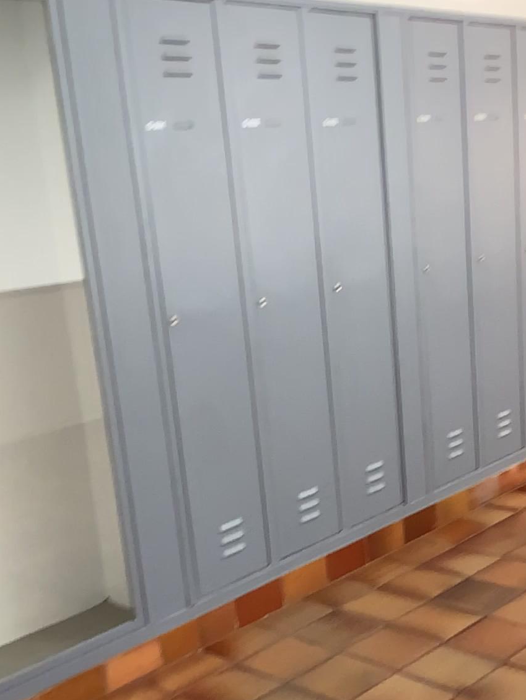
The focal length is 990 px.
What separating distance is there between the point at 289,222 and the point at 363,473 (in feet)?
3.60

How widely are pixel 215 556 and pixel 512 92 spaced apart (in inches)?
105

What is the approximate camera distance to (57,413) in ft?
11.5

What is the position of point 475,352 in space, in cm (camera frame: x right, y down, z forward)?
(100, 1, 463)

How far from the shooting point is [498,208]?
15.3 ft

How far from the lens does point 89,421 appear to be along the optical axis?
3558 millimetres

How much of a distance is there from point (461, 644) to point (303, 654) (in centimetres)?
54

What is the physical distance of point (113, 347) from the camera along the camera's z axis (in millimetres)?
3195

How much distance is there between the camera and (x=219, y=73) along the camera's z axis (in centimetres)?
343

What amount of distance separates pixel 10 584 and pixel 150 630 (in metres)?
0.52

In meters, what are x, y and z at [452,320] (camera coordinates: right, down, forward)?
(0.86, -0.14, 4.47)

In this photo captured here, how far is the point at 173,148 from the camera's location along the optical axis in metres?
3.31

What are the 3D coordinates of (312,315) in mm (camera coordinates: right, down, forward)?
(192, -132, 3817)

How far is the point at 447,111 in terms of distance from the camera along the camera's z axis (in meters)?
4.36

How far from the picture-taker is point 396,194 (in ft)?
13.6

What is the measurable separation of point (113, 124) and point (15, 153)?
0.38 meters

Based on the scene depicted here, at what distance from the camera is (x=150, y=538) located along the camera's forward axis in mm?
3257

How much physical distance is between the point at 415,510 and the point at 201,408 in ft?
4.57
